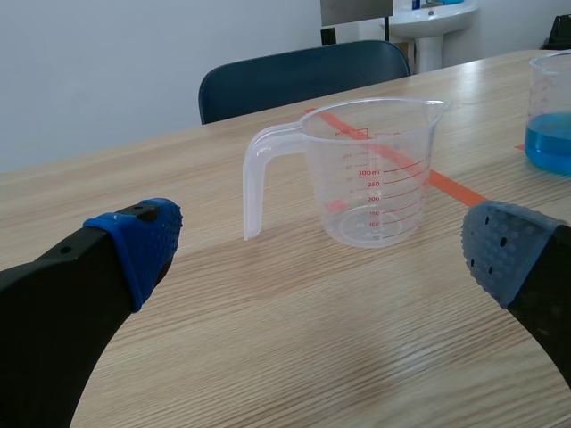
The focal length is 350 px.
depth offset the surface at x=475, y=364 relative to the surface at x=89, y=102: -107 centimeters
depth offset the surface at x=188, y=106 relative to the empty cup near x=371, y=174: 128 centimeters
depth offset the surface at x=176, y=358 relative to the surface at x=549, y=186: -9 centimeters
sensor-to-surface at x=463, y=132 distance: 41 centimeters
